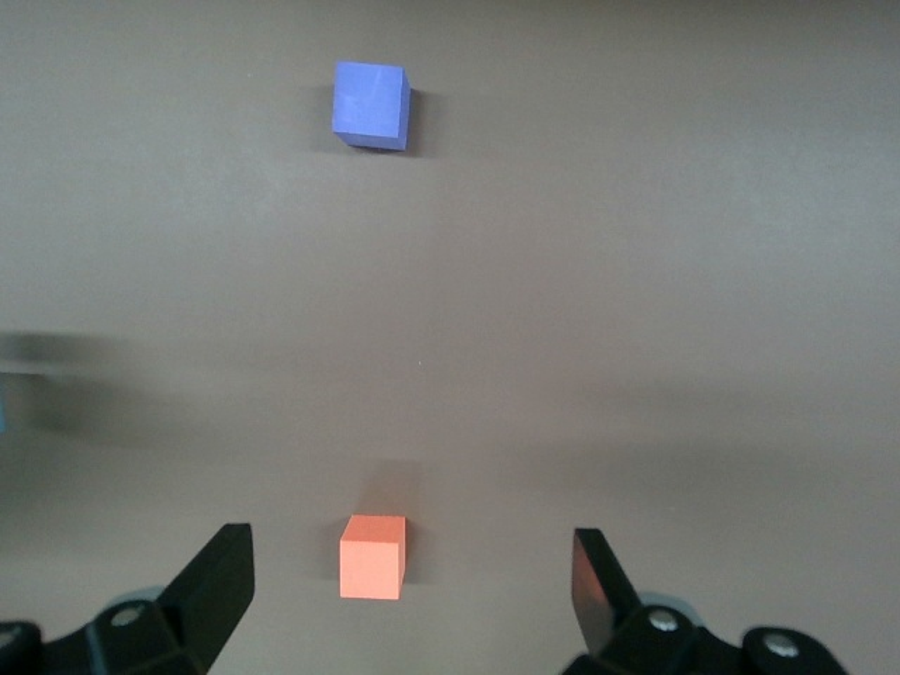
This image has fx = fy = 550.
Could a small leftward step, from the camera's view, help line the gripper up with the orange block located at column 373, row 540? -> yes
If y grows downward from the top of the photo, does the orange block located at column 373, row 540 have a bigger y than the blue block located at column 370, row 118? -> yes
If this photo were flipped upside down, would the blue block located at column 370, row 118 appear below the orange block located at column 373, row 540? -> yes
